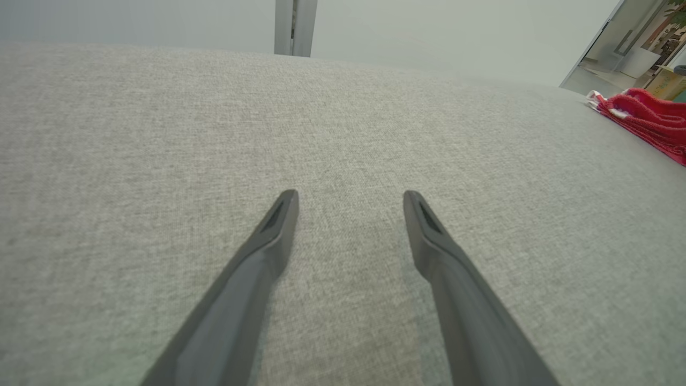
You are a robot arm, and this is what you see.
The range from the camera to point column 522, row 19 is twenty-six inches.
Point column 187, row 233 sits three inches from the camera.
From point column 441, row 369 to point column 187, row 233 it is four inches.
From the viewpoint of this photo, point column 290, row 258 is four inches away.
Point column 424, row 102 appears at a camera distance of eight inches.
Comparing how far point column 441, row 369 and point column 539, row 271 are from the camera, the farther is point column 539, row 271.
